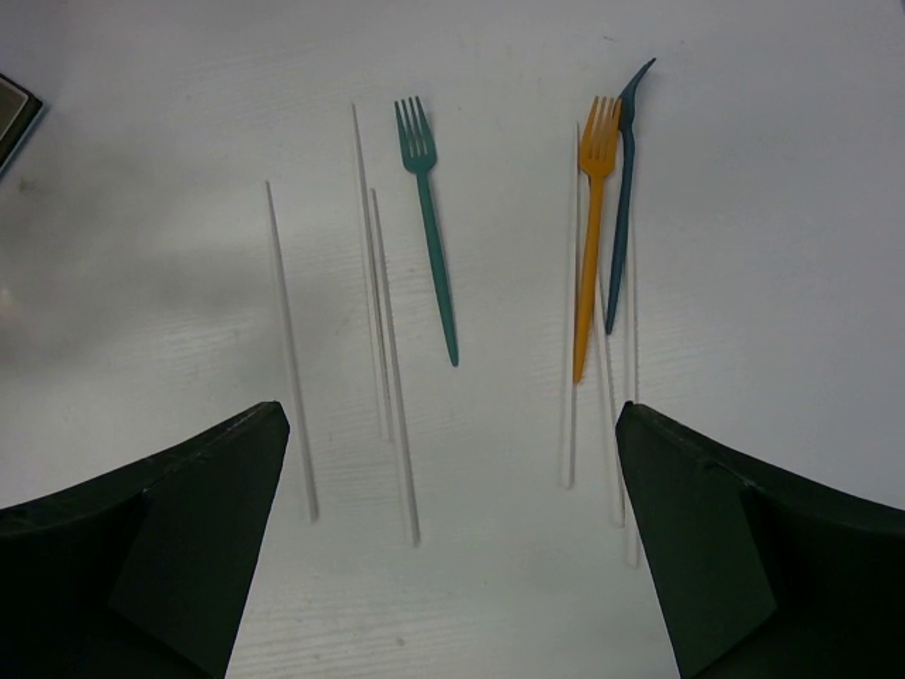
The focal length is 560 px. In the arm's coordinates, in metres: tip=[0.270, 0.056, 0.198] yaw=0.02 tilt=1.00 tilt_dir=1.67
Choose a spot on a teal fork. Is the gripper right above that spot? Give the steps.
Teal fork: pixel (431, 234)
Going straight down, the gripper lands at: (493, 414)
Gap right in the picture ≈ -0.038 m
Gap up in the picture ≈ 0.117 m
Picture right, in the arm's axes = (cos(yaw), sin(yaw)) = (cos(0.02), sin(0.02)) = (1.000, 0.020)
Picture up, in the arm's axes = (-sin(yaw), cos(yaw)) = (-0.020, 1.000)
Move = gap right × picture right + gap up × picture up = -0.038 × (1.000, 0.020) + 0.117 × (-0.020, 1.000) = (-0.040, 0.116) m
New position = tip + move = (0.270, 0.056) + (-0.040, 0.116) = (0.230, 0.172) m
Length of the move = √((-0.040)² + 0.116²) = 0.123 m
Lined up (within 0.02 m)? 0.123 ≥ 0.02, so no
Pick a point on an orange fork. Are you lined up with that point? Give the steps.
Orange fork: pixel (593, 242)
Going straight down, the gripper lands at: (493, 414)
Gap right in the picture ≈ 0.064 m
Gap up in the picture ≈ 0.105 m
Picture right, in the arm's axes = (cos(yaw), sin(yaw)) = (cos(0.02), sin(0.02)) = (1.000, 0.020)
Picture up, in the arm's axes = (-sin(yaw), cos(yaw)) = (-0.020, 1.000)
Move = gap right × picture right + gap up × picture up = 0.064 × (1.000, 0.020) + 0.105 × (-0.020, 1.000) = (0.062, 0.106) m
New position = tip + move = (0.270, 0.056) + (0.062, 0.106) = (0.332, 0.162) m
Length of the move = √(0.062² + 0.106²) = 0.123 m
Lined up (within 0.02 m)? 0.123 ≥ 0.02, so no
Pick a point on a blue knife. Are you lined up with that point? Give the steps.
Blue knife: pixel (625, 197)
Going straight down, the gripper lands at: (493, 414)
Gap right in the picture ≈ 0.086 m
Gap up in the picture ≈ 0.133 m
Picture right, in the arm's axes = (cos(yaw), sin(yaw)) = (cos(0.02), sin(0.02)) = (1.000, 0.020)
Picture up, in the arm's axes = (-sin(yaw), cos(yaw)) = (-0.020, 1.000)
Move = gap right × picture right + gap up × picture up = 0.086 × (1.000, 0.020) + 0.133 × (-0.020, 1.000) = (0.083, 0.135) m
New position = tip + move = (0.270, 0.056) + (0.083, 0.135) = (0.353, 0.191) m
Length of the move = √(0.083² + 0.135²) = 0.158 m
Lined up (within 0.02 m)? 0.158 ≥ 0.02, so no
